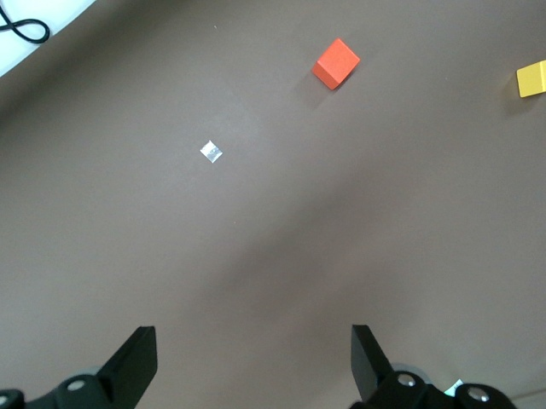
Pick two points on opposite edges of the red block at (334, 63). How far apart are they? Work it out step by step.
Actual size ≈ 5.0 cm
Opposite edges: (323, 53), (347, 75)
Apparent size = √((347 - 323)² + (75 - 53)²) = 33 px
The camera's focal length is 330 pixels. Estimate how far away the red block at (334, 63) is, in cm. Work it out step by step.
Distance = focal length · actual size / apparent size = 330 · 5.0 / 33 = 50.0 cm
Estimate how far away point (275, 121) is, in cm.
55.4
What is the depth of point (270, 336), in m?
0.600
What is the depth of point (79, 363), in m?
0.574
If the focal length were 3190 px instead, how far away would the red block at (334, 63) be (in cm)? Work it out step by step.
Distance = focal length · actual size / apparent size = 3190 · 5.0 / 33 = 483.3 cm
